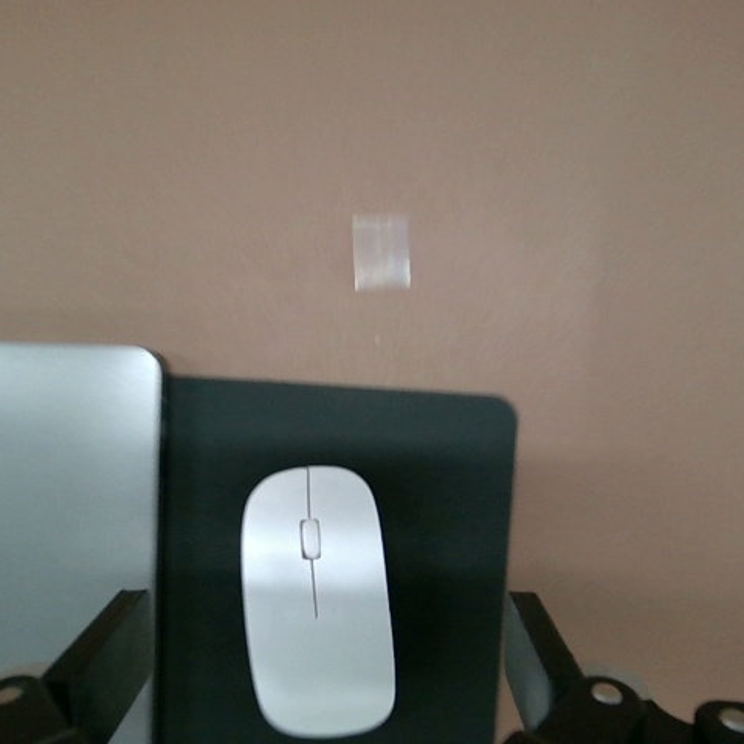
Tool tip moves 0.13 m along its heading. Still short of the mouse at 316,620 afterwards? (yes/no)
no
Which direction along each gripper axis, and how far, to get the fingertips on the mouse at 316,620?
0.010 m to the left; 0.038 m down; 0.066 m forward
